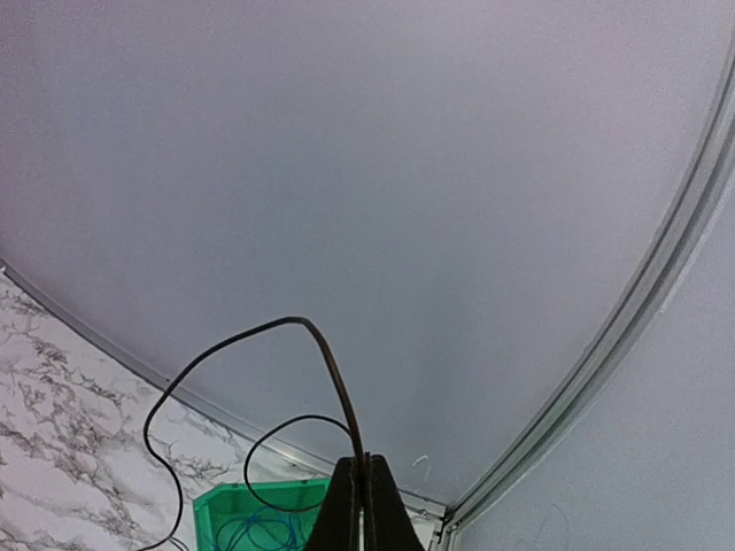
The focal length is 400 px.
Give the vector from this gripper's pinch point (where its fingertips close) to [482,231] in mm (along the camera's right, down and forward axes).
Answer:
(118, -91, 271)

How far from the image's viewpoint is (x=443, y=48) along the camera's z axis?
0.30m

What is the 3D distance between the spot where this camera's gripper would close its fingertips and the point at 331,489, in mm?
20

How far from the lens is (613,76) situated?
0.27 meters

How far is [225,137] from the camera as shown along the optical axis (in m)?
0.40

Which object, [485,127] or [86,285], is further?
[86,285]

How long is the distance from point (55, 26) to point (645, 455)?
34.80 inches

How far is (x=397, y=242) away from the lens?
396mm

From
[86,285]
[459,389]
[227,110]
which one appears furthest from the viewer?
[86,285]

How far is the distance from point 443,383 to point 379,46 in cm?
37.2

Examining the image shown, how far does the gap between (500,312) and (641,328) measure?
15.3cm

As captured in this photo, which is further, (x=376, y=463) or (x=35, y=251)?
(x=35, y=251)

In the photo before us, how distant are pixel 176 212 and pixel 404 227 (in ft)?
0.95

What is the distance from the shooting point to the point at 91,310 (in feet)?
2.04

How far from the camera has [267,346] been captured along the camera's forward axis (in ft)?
1.67

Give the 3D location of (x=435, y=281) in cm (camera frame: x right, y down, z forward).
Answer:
(8.0, 0.9, 40.2)

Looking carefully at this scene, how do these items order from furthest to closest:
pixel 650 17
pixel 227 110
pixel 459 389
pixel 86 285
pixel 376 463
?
1. pixel 86 285
2. pixel 459 389
3. pixel 227 110
4. pixel 650 17
5. pixel 376 463

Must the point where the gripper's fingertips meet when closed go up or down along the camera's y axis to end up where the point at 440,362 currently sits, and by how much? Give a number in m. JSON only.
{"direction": "down", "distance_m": 0.051}

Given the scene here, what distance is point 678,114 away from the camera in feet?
0.84

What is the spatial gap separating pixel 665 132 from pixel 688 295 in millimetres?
148

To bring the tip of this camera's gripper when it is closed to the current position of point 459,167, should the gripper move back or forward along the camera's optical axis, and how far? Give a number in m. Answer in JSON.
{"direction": "forward", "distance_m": 0.252}

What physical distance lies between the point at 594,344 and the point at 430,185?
0.24 meters

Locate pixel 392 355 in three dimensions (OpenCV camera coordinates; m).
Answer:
(0.040, 0.097, 0.457)

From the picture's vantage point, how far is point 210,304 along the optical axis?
20.07 inches

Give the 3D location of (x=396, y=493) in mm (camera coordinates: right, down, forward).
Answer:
(8, 46, 74)

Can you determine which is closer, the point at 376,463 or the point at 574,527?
the point at 376,463

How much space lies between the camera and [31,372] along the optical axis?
1.674ft
